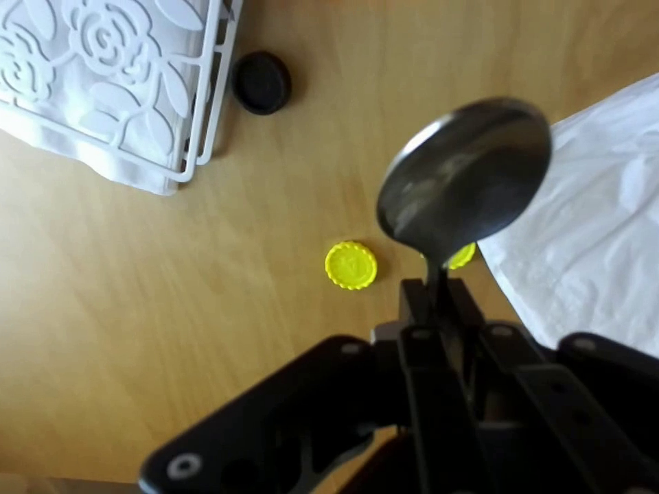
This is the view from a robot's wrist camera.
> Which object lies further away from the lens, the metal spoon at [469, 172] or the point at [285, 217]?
The point at [285, 217]
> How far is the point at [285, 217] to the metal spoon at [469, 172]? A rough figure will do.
About 190 millimeters
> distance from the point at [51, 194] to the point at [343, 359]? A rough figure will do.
About 313 millimeters
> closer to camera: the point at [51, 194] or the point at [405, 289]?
The point at [405, 289]
